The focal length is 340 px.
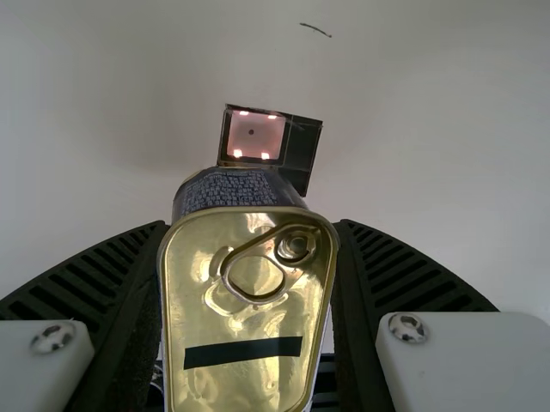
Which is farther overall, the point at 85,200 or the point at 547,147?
the point at 547,147

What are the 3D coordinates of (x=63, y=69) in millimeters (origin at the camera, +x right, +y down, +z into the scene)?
(-124, -77, 194)

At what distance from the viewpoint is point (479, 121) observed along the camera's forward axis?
26.8 centimetres

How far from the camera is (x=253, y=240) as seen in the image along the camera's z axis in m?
0.10

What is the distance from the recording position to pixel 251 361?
115 mm

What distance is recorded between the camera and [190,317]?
10.7 cm

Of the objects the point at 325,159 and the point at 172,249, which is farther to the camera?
the point at 325,159

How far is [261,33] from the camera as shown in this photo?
0.687 ft

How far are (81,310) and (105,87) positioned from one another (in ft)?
0.55

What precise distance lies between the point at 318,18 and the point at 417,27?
7.2cm

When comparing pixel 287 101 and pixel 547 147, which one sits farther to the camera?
pixel 547 147

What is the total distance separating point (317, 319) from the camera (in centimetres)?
11.7

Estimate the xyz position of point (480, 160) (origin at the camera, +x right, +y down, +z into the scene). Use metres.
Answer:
(0.175, -0.034, 0.283)

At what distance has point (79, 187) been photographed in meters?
0.22

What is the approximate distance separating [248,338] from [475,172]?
26.1cm

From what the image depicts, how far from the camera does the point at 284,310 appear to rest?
0.372ft

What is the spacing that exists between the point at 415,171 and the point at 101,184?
0.24 m

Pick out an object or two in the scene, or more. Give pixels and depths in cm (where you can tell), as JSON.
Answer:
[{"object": "scanner window", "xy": [254, 135]}, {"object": "gold tin", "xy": [245, 297], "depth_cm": 10.7}]
